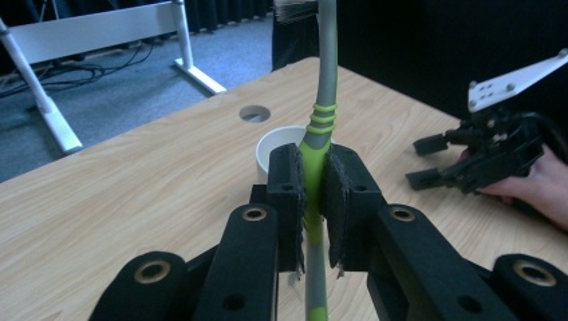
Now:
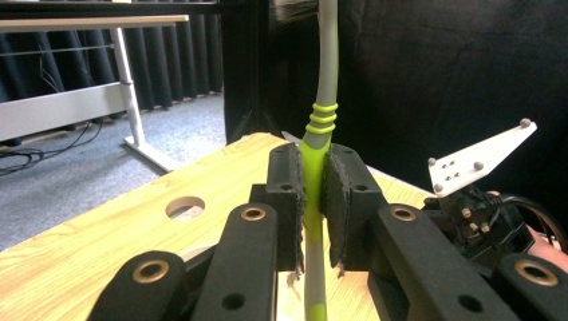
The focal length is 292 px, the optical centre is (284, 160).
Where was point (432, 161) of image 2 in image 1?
[472, 84]
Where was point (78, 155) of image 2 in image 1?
[134, 73]
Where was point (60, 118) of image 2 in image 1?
[119, 35]
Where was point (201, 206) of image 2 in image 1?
[267, 114]
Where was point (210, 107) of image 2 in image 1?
[255, 33]
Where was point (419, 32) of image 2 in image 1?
out of view
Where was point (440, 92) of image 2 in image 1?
[503, 29]
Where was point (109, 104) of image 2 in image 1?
[161, 24]
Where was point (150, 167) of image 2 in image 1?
[198, 89]
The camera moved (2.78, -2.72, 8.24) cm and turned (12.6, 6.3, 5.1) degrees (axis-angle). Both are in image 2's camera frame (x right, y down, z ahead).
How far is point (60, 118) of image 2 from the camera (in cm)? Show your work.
Same point in image 1: (119, 35)
Lens distortion: small
Corrected for the turn = (119, 35) rotated by (-12.6, -6.3, -5.1) degrees = (78, 116)
Parallax in x = 78 - 60 = 18 px
Pixels from centre = 78 - 284 = -206 px
Depth = (focal length · move right - pixels from centre · move ahead) / parallax = (292 · 2.78 - (-206) · 8.24) / 18 = (811.76 - (-1697.44)) / 18 = 2509.2 / 18 = 139.4 cm
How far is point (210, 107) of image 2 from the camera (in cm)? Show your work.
Same point in image 1: (255, 33)
Lens distortion: small
Corrected for the turn = (255, 33) rotated by (-12.6, -6.3, -5.1) degrees = (217, 106)
Parallax in x = 217 - 210 = 7 px, too small to triangulate
Estimated depth ≈ 234.2 cm
